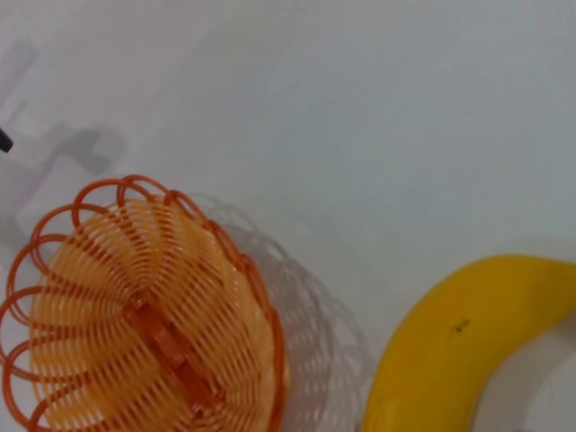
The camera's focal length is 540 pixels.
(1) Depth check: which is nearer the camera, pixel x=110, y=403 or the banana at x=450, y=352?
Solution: banana at x=450, y=352
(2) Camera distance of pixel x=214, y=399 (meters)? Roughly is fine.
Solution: 0.25
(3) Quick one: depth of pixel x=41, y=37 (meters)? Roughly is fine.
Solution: 0.49
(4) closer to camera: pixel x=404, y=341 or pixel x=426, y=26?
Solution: pixel x=404, y=341
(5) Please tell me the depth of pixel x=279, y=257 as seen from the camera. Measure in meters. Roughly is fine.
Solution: 0.28
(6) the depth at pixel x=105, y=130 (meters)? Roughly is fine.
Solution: 0.39
